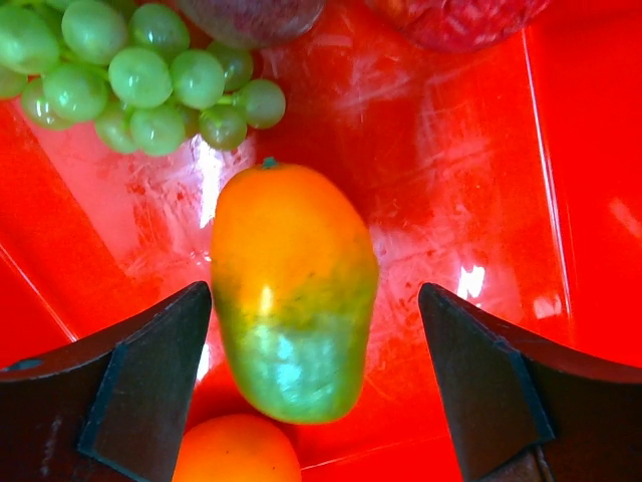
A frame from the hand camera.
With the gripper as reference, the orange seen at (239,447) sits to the left.
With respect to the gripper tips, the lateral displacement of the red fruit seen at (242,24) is 2.2 centimetres left.
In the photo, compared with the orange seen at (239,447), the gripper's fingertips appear higher.
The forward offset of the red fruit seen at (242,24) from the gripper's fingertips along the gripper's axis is 4.1 centimetres.
